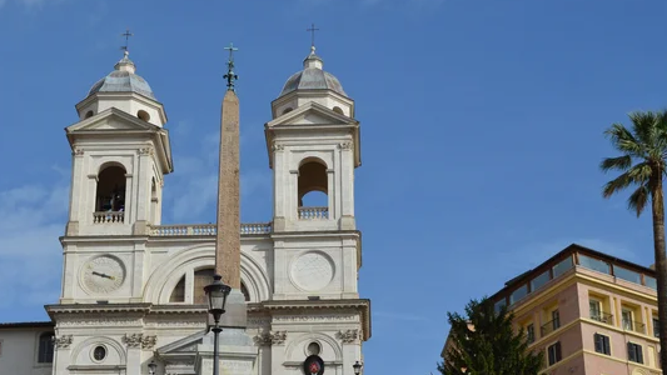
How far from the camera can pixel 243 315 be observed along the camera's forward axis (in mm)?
41086

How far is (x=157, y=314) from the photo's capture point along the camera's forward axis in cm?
6843

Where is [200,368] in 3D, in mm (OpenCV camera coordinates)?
(-3644, 4967, 39688)

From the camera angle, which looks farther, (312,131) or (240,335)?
(312,131)

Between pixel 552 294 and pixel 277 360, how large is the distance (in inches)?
539

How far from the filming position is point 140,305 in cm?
6793

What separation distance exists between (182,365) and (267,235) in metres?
7.83

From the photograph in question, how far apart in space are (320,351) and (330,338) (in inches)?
31.9

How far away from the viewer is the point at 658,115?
2017 inches

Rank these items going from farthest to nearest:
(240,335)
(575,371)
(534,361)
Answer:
(575,371)
(534,361)
(240,335)

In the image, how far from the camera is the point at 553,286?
69.1 m

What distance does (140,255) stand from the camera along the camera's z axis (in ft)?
229

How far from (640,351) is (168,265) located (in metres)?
23.0

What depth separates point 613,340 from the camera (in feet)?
222

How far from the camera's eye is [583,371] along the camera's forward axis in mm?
65236

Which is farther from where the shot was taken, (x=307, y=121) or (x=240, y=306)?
(x=307, y=121)

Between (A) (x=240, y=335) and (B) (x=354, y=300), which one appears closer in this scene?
(A) (x=240, y=335)

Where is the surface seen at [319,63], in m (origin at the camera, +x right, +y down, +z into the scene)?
(-0.74, -6.65, 77.11)

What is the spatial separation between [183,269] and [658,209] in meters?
28.5

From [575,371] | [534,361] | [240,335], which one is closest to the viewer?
[240,335]

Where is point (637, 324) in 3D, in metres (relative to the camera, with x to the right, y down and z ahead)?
(14.61, 6.58, 69.34)

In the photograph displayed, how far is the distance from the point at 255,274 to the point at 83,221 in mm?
8882

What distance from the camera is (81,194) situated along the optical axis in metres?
71.2
